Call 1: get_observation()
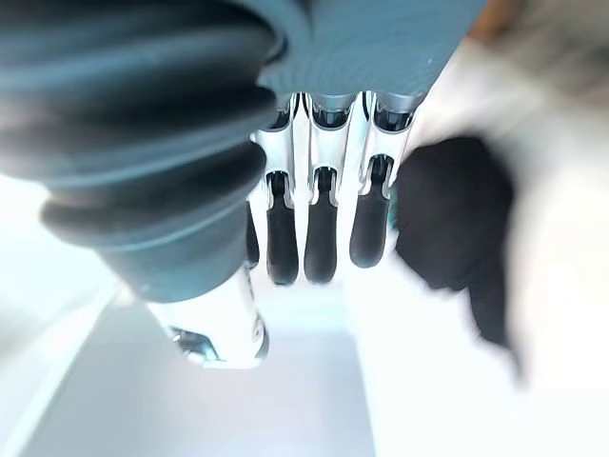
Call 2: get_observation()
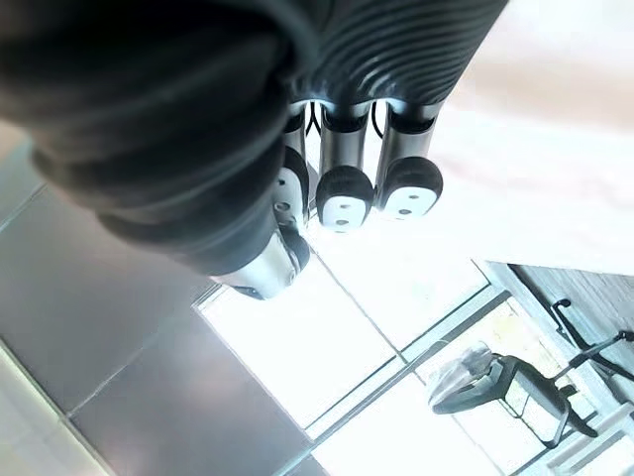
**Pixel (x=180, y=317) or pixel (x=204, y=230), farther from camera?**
pixel (x=180, y=317)

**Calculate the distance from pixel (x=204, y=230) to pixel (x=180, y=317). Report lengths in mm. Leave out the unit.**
1787

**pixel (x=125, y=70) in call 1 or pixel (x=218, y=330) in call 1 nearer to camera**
pixel (x=125, y=70) in call 1

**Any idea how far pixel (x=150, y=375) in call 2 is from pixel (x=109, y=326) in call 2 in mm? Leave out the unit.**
347

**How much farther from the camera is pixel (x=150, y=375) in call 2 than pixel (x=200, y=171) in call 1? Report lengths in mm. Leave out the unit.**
1591

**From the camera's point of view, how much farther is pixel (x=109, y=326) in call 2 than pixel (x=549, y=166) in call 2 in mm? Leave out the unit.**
1351

